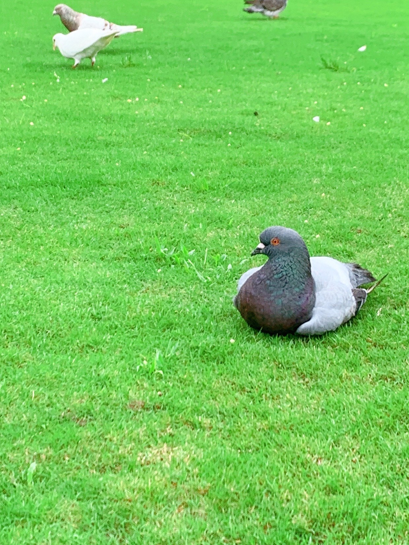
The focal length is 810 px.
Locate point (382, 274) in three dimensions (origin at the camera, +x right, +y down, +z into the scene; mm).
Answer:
(962, 14, 4359)

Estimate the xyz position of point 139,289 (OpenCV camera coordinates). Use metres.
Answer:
(-0.33, 0.09, 4.18)

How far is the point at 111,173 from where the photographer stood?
581 centimetres

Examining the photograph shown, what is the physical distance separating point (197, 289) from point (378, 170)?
7.80 ft

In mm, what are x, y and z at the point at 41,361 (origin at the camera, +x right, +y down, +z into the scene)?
(-696, 380, 3530)

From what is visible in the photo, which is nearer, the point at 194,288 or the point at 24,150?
the point at 194,288

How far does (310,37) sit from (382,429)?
29.1 ft

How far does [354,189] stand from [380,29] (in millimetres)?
6680

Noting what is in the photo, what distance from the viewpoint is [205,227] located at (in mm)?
4935

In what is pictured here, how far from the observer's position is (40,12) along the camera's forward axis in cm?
1199

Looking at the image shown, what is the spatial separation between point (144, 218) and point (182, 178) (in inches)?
31.1

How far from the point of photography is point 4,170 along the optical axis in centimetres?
577

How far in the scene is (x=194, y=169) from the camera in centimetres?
596

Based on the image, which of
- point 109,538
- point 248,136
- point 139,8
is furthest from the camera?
point 139,8

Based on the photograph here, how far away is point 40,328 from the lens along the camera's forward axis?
12.5 feet

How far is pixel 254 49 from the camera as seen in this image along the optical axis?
33.4 feet

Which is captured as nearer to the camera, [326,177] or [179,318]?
[179,318]

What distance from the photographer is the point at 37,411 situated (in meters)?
3.19

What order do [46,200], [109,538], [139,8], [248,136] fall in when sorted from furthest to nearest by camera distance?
[139,8]
[248,136]
[46,200]
[109,538]

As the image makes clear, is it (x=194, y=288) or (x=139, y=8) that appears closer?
(x=194, y=288)

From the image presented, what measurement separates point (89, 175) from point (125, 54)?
4401 mm

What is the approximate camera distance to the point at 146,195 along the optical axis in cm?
545

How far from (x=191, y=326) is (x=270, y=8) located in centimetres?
943
